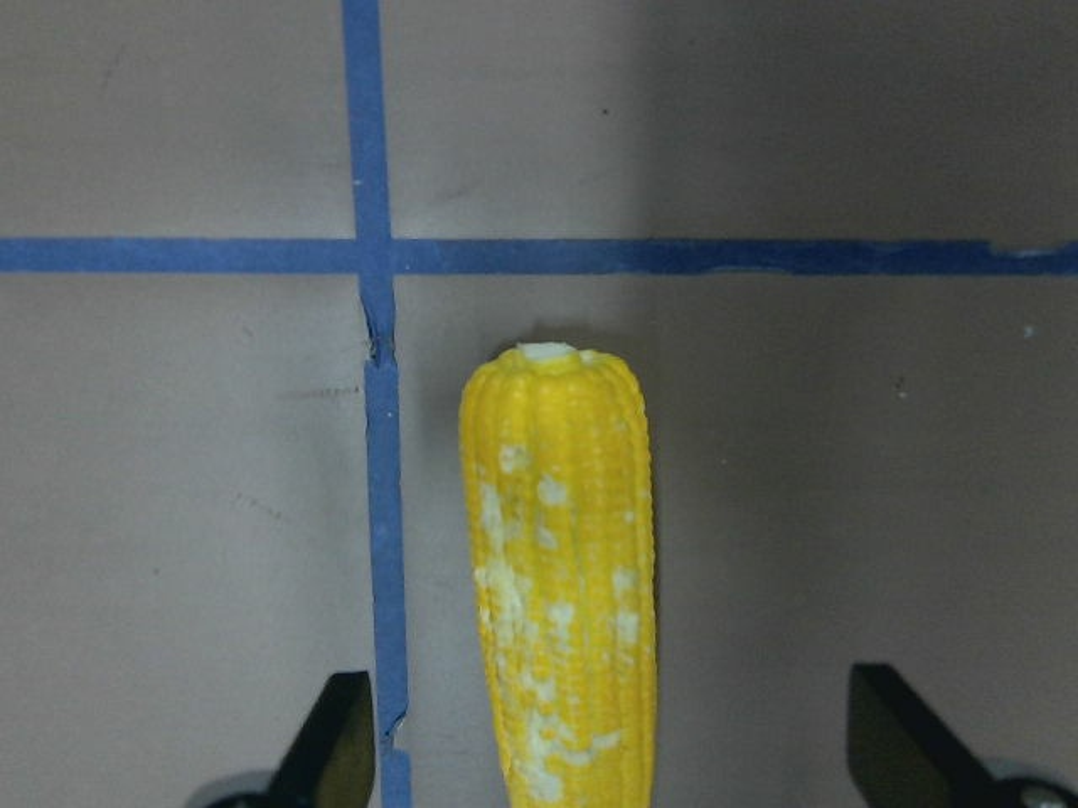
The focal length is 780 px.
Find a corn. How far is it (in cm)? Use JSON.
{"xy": [556, 462], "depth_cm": 18.6}
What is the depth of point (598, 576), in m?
0.192
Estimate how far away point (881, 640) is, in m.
0.246
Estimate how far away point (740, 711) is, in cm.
25.1
